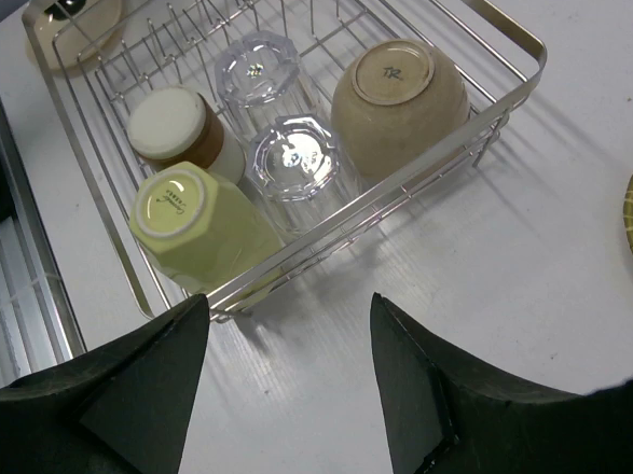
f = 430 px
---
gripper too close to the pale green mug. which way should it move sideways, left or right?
Right.
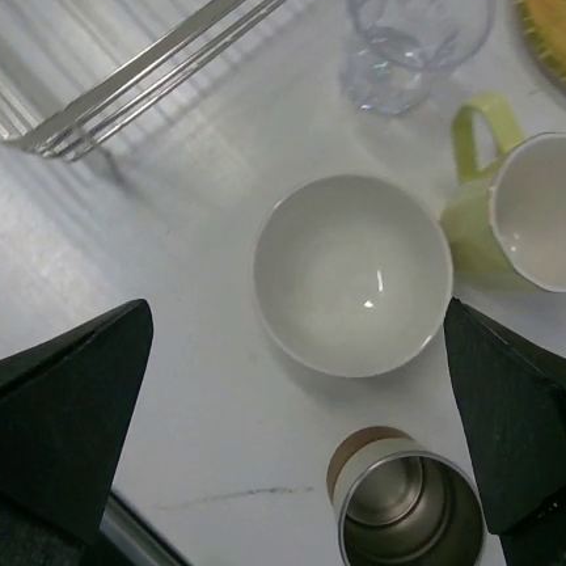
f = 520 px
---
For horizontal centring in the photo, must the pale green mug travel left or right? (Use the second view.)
Left.
